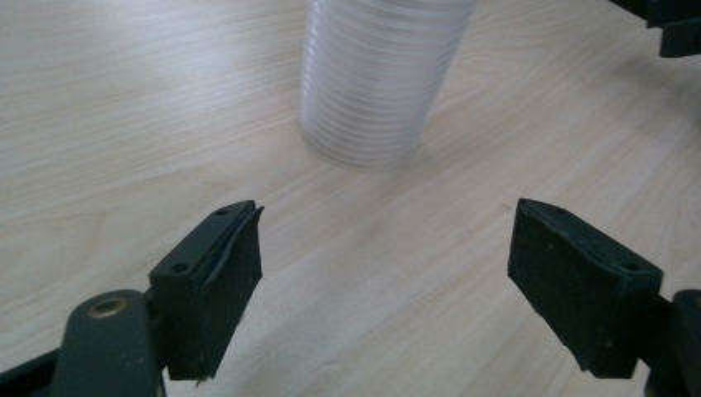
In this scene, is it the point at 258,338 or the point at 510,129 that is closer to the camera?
the point at 258,338

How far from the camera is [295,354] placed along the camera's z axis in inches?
5.33

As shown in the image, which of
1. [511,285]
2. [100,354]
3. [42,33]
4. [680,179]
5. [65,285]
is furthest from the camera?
[680,179]

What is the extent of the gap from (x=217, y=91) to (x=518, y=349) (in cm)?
20.6

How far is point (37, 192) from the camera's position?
155 millimetres

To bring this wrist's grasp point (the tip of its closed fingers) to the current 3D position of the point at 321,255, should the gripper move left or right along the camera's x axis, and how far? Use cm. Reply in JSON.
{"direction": "left", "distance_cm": 2.3}

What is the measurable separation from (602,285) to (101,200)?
18.3 centimetres

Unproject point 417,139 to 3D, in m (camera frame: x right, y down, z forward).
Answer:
(0.038, -0.033, 0.204)

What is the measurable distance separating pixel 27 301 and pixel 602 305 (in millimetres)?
178

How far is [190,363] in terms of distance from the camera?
6.9cm

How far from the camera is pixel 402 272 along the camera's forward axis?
0.164 meters

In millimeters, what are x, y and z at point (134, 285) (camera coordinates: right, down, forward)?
(-85, 34, 140)

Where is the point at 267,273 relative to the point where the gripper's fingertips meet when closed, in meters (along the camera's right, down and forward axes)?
(-0.045, 0.024, 0.039)

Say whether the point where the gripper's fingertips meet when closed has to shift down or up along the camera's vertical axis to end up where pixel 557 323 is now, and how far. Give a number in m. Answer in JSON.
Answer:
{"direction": "down", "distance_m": 0.021}

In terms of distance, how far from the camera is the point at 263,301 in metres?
0.145

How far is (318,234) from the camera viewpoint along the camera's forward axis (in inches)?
6.62

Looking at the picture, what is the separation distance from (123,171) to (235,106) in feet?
0.227

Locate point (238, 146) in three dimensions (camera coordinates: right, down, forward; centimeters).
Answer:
(-5.9, -2.8, 19.0)

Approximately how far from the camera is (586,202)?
211mm

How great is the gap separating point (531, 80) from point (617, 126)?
0.232ft

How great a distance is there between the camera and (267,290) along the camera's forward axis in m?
0.148

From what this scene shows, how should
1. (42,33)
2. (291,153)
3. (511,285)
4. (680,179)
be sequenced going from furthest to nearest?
(680,179), (42,33), (291,153), (511,285)

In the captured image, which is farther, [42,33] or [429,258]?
[42,33]

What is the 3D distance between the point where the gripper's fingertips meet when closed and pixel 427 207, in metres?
0.081

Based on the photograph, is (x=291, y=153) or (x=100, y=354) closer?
(x=100, y=354)

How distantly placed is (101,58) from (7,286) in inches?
5.60

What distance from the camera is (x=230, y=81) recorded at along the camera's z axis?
0.720ft
